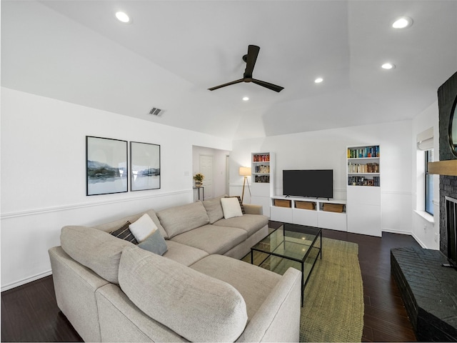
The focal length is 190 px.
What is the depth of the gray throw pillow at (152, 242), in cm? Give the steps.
Edges: (138, 247), (159, 230)
True span ≈ 29.6 cm
Span in the image = √((159 - 138)² + (247 - 230)²) = 27 px
Distance from the camera = focal length · true span / span in the image = 190 · 29.6 / 27 = 208.3 cm
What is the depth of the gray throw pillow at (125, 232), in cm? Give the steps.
Edges: (124, 223), (137, 244)
True span ≈ 27.1 cm
Span in the image = √((137 - 124)² + (244 - 223)²) = 25 px
Distance from the camera = focal length · true span / span in the image = 190 · 27.1 / 25 = 206.0 cm
